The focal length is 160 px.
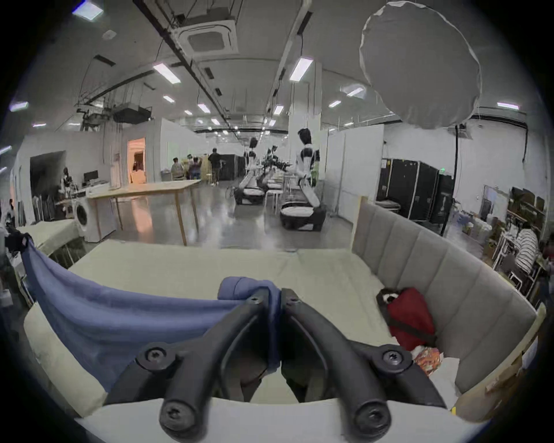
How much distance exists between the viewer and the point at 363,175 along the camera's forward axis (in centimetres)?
241.6

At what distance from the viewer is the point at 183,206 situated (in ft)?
11.89

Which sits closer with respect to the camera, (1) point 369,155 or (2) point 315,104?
(1) point 369,155

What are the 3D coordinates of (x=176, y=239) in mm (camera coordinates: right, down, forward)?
(-1419, 249, 2020)

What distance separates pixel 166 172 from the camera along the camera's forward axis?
213.63 inches

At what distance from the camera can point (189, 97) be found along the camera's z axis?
493.7cm

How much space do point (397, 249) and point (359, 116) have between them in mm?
8353

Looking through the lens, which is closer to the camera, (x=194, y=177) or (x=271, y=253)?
(x=271, y=253)

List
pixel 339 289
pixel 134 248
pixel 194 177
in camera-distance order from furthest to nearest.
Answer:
pixel 194 177
pixel 134 248
pixel 339 289

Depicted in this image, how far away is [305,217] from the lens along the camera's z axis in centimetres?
239.7

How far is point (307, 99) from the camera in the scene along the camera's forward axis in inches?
183.16

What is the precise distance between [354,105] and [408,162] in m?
5.13

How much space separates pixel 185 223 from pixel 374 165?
10.625ft

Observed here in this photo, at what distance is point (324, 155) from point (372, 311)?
381.2 cm

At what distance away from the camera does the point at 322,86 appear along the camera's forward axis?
15.916 ft

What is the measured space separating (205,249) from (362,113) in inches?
344.74

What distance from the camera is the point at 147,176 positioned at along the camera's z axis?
17.349 feet

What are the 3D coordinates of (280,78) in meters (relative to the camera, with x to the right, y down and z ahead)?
(0.105, -5.279, 4.501)

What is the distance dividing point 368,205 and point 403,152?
7.08 metres

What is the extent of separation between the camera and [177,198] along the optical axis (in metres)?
1.62

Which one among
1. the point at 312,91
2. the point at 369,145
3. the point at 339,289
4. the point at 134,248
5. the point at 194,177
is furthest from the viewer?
the point at 194,177

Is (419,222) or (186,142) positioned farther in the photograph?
(186,142)

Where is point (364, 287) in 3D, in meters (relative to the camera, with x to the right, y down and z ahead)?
(0.429, 0.325, 0.691)
